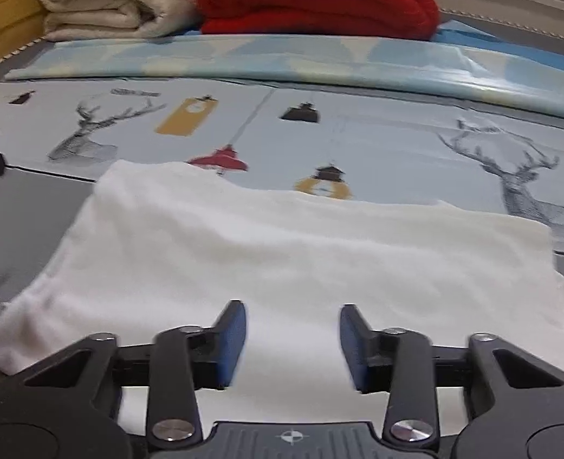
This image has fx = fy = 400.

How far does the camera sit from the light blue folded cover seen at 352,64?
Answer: 709 mm
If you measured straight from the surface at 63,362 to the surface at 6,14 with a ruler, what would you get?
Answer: 1313 mm
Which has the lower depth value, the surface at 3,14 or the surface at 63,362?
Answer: The surface at 63,362
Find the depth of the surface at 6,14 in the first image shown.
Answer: 890 mm
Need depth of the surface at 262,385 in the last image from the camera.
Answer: 265 mm
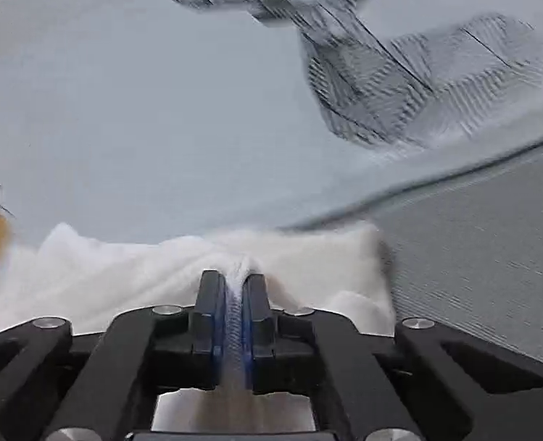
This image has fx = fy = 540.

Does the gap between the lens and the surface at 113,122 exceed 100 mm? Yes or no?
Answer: Yes
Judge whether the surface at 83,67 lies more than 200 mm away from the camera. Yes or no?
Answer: Yes
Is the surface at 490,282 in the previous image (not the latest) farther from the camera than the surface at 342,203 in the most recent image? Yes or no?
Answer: Yes
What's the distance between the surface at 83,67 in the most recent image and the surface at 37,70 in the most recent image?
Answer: 41 mm
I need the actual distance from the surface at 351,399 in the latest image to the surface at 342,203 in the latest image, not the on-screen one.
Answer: 162 mm
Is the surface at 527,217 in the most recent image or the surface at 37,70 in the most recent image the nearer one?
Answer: The surface at 527,217 in the most recent image
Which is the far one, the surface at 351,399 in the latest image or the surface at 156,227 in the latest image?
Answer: The surface at 156,227 in the latest image
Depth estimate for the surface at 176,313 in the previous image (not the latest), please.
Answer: 298 mm
